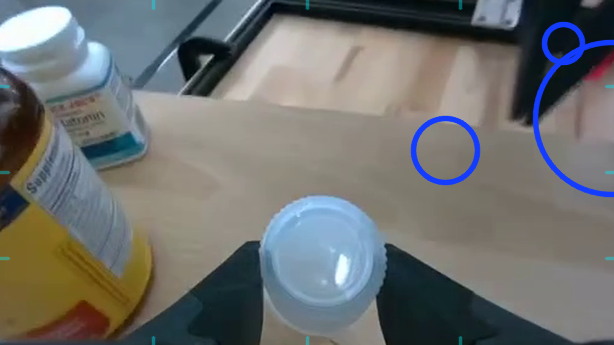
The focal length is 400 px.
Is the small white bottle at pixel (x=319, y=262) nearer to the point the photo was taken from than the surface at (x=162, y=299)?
yes

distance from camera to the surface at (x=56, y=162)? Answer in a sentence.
The distance from the camera to the surface at (x=56, y=162) comes out to 12.2 centimetres.

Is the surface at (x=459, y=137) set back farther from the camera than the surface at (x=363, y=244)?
yes

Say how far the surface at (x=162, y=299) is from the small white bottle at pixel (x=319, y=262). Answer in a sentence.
The actual distance between the surface at (x=162, y=299) and the small white bottle at pixel (x=319, y=262) is close to 10.8 centimetres.

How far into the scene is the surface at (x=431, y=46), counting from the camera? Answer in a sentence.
From the lens, the surface at (x=431, y=46) is about 52.0 centimetres away.

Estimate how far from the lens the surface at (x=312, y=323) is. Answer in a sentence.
Looking through the camera, the surface at (x=312, y=323) is about 9.3 centimetres away.

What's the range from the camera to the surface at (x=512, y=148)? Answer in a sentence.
The surface at (x=512, y=148) appears at a camera distance of 21.4 centimetres.

